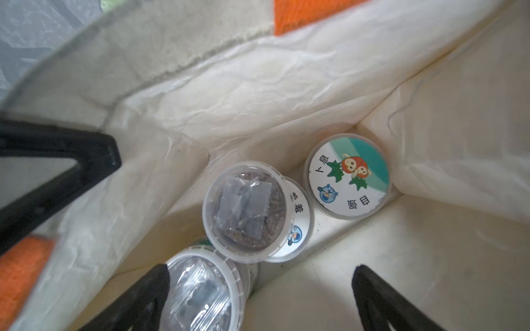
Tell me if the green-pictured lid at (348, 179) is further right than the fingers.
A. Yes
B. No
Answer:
A.
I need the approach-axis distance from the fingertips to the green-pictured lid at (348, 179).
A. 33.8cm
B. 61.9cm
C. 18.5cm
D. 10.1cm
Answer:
D.
